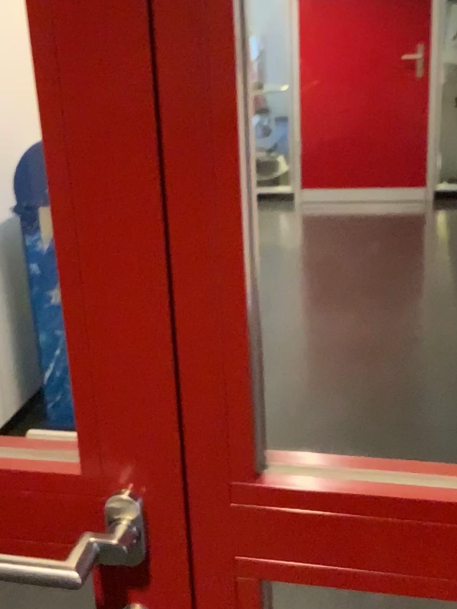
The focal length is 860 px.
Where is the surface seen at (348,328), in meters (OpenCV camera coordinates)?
(0.22, 0.04, 1.57)

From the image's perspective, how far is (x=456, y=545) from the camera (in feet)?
2.22

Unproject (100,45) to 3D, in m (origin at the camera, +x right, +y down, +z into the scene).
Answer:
(-0.09, -0.18, 0.59)

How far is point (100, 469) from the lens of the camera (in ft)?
2.36

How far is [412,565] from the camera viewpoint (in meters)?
0.69

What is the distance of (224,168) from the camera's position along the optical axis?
23.8 inches

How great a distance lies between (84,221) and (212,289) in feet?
0.36

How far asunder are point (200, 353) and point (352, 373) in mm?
967

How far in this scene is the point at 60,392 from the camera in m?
3.23

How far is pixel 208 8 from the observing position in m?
0.58

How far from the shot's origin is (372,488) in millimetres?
693

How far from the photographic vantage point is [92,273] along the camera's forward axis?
25.7 inches

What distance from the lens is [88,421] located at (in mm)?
711

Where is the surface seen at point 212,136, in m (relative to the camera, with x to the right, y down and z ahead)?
(-0.01, -0.12, 0.60)
